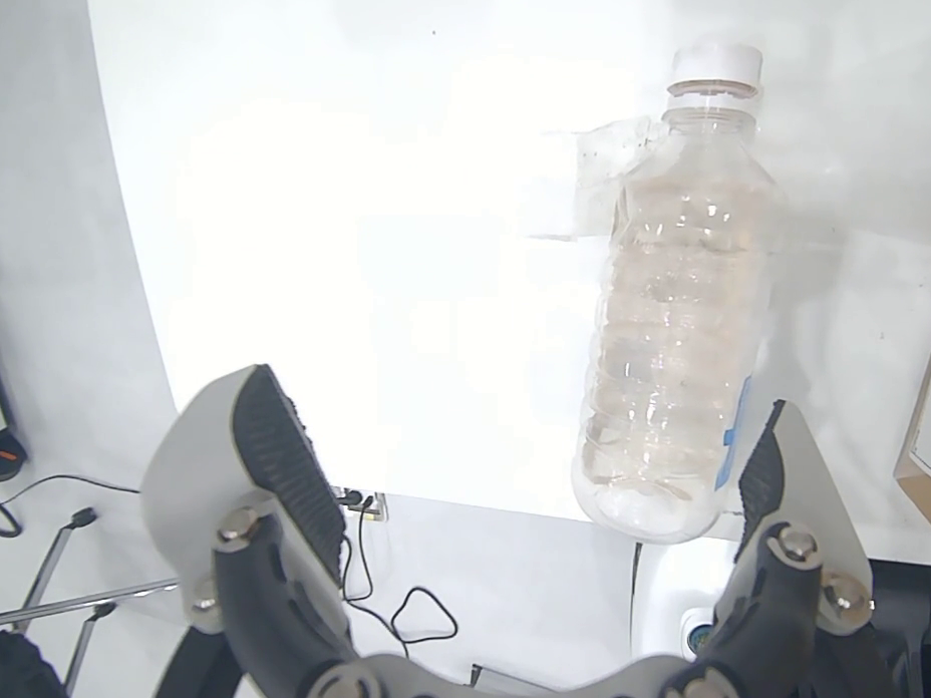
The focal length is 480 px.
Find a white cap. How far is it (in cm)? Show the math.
Position in the image: (708, 73)
Endpoints: (673, 74), (760, 76)
Size in pixels = sqrt((760 - 673)**2 + (76 - 74)**2) = 87 px
Actual size ~ 2.7 cm
Depth = focal length * actual size / size in pixels = 480 * 2.7 / 87 = 14.9 cm
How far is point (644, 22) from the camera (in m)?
0.185
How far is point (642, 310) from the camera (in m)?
0.171
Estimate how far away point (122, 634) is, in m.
1.569
